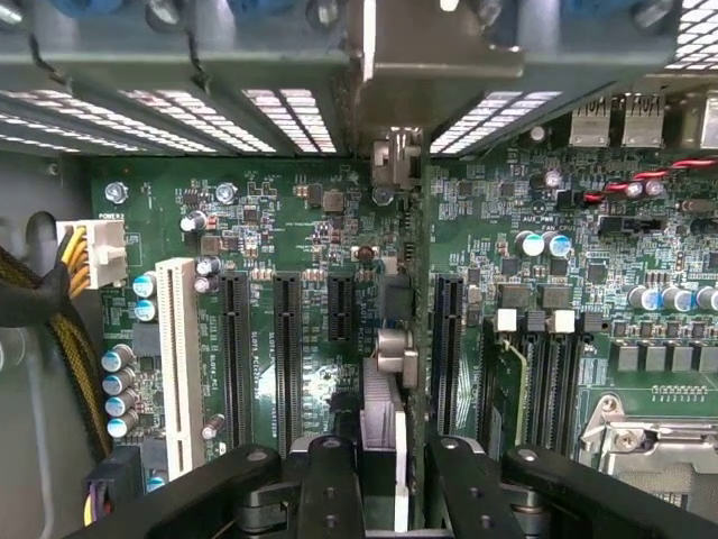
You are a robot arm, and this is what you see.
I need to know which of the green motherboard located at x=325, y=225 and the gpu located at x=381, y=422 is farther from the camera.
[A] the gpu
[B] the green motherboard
B
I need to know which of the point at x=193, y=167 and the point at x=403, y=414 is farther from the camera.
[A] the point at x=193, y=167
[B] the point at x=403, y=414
A
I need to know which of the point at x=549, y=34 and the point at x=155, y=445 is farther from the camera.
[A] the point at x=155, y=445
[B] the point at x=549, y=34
A
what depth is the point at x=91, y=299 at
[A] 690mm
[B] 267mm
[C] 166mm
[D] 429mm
C
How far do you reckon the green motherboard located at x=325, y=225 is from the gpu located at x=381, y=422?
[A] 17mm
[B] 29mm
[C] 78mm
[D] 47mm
C
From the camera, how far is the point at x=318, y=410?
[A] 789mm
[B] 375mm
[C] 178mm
C
